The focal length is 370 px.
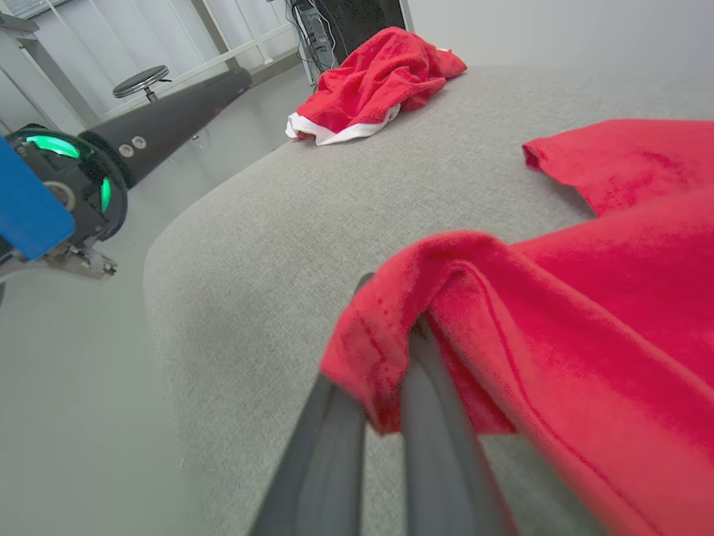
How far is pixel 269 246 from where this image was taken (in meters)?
0.27

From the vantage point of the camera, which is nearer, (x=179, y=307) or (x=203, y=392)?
(x=203, y=392)

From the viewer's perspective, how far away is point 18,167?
5.11 inches

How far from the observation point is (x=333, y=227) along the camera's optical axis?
258 millimetres

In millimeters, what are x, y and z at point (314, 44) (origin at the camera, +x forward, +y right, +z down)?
(1978, -230, -1213)

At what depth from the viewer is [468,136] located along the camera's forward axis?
0.959 feet

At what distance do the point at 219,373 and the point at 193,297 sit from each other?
76 millimetres

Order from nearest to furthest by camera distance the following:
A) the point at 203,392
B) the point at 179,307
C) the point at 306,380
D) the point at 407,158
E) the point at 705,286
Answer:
the point at 705,286
the point at 306,380
the point at 203,392
the point at 179,307
the point at 407,158

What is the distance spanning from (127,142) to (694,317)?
0.932 feet

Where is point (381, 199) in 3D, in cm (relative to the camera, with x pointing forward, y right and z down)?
(26.2, 1.8, -5.0)

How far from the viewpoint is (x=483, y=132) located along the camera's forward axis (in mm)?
292

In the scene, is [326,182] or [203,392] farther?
[326,182]

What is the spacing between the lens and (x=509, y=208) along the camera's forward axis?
21.2 centimetres

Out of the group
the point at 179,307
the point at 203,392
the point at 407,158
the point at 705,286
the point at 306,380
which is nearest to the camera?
the point at 705,286

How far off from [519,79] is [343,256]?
29.3cm

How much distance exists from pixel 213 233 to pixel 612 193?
0.29m

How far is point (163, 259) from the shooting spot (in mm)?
319

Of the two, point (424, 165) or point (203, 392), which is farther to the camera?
point (424, 165)

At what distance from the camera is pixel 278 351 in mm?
201

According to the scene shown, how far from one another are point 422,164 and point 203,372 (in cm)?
20.6

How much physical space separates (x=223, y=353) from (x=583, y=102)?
1.102ft

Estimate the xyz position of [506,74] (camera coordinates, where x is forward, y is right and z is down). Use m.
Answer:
(0.385, 0.165, -0.214)

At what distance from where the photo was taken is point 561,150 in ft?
0.69
